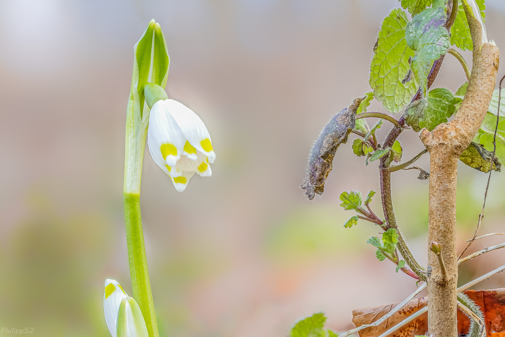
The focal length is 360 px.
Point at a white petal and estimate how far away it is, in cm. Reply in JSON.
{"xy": [164, 137], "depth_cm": 9.7}
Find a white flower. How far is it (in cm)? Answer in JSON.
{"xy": [178, 142], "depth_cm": 9.8}
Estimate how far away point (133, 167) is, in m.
0.110
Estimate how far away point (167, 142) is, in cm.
9.7
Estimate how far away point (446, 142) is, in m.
0.095
